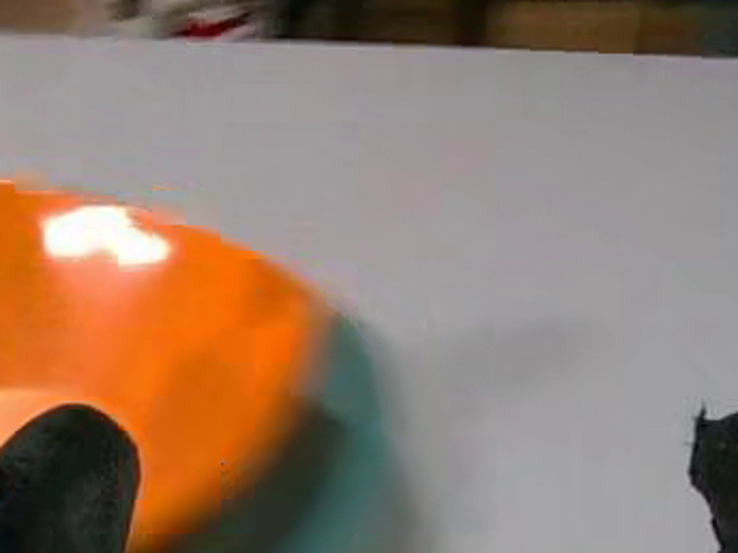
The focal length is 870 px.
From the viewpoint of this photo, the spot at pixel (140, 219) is 29.2 centimeters away.
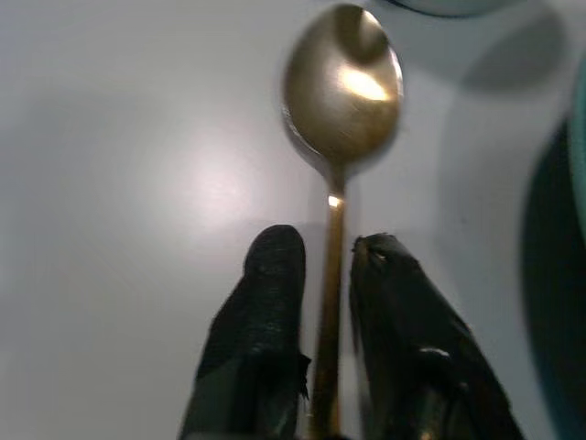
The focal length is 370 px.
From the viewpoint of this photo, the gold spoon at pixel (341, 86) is 11.4 centimeters away.
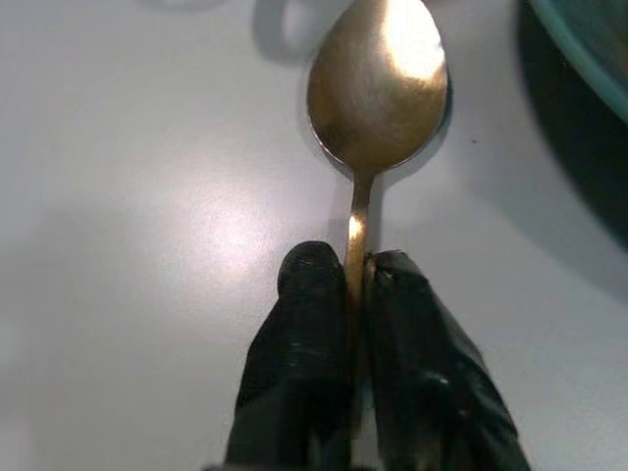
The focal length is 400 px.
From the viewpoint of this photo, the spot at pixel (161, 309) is 10.5 centimeters away.
